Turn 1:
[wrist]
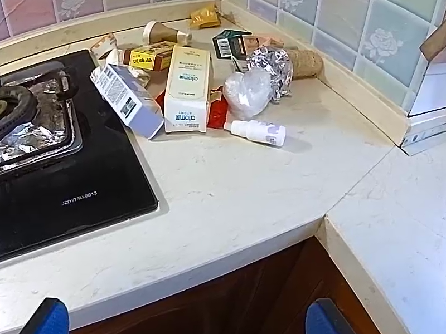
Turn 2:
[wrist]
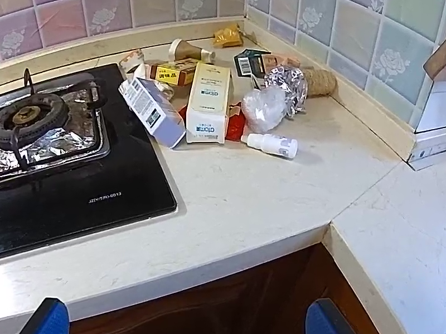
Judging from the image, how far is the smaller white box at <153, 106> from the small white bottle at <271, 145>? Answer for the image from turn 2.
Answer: 154 millimetres
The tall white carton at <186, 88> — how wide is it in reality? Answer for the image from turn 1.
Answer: 51 millimetres
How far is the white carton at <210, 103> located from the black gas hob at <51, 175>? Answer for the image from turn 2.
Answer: 218 millimetres
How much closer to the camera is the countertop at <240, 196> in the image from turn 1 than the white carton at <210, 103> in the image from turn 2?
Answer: 84 millimetres
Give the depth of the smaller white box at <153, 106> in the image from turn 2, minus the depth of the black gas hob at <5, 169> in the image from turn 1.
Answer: 66 millimetres
